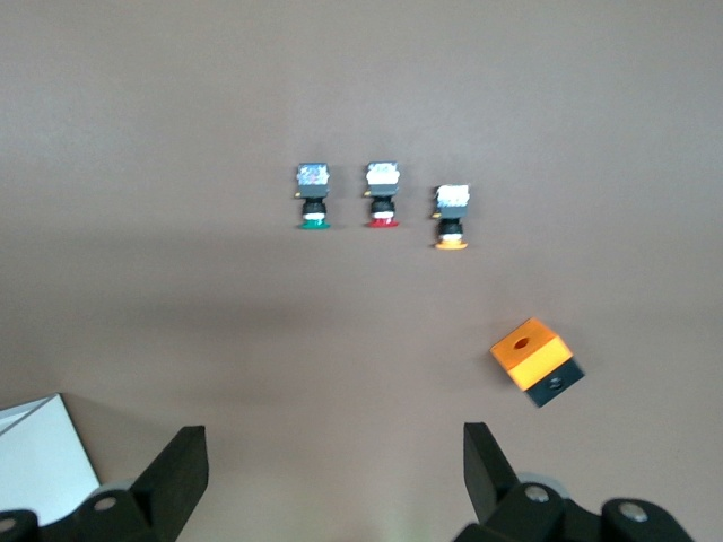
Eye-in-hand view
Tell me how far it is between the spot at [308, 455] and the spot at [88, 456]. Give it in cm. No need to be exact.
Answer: 31 centimetres
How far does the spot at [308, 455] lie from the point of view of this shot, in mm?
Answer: 620 millimetres
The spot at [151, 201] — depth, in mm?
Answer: 539 millimetres
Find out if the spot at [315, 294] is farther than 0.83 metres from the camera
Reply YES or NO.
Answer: NO
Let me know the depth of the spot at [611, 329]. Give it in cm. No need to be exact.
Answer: 59 centimetres
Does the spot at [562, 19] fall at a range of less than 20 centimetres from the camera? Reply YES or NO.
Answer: NO
